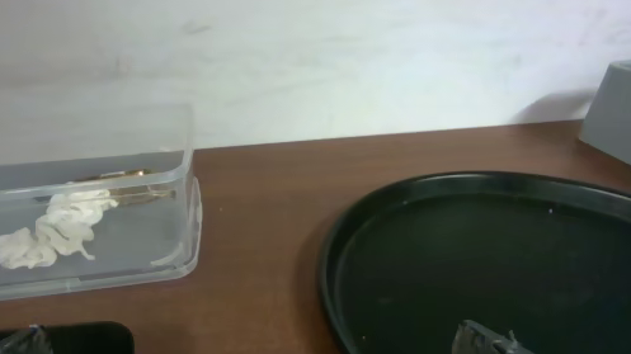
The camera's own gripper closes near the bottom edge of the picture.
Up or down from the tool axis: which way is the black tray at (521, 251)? Move down.
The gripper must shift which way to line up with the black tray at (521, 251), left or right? Should be right.
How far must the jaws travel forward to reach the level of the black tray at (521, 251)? 24.7 centimetres from the fingertips.
